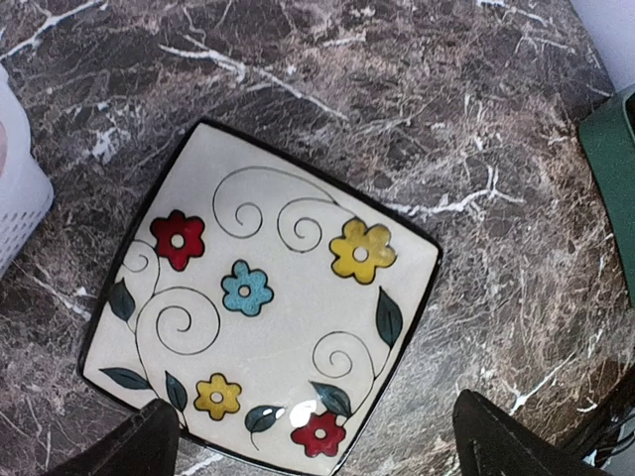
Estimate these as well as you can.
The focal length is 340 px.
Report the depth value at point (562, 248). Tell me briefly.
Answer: From the lens, point (562, 248) is about 0.301 m away.
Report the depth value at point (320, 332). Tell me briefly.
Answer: From the lens, point (320, 332) is about 0.233 m away.
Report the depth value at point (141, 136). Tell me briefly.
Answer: From the lens, point (141, 136) is about 0.228 m away.
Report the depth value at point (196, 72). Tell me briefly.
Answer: From the lens, point (196, 72) is about 0.239 m away.
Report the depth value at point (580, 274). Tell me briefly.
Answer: From the lens, point (580, 274) is about 0.307 m away.
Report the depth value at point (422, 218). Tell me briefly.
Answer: From the lens, point (422, 218) is about 0.267 m away.
